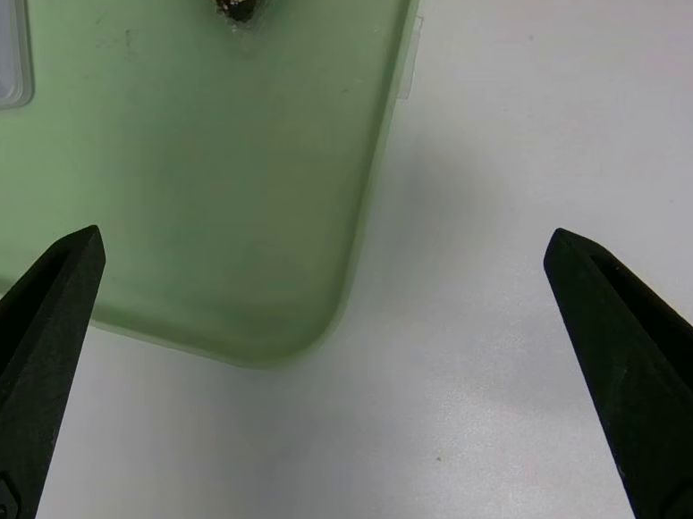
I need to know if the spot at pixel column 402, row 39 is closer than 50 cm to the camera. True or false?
true

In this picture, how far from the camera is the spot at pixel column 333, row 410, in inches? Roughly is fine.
It's about 9 in away.

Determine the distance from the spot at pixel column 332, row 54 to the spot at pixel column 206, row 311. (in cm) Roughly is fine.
Roughly 11 cm in a straight line.

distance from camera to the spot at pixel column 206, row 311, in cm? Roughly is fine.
The spot at pixel column 206, row 311 sits about 23 cm away.

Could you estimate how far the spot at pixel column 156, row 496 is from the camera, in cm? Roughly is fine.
That's 23 cm.

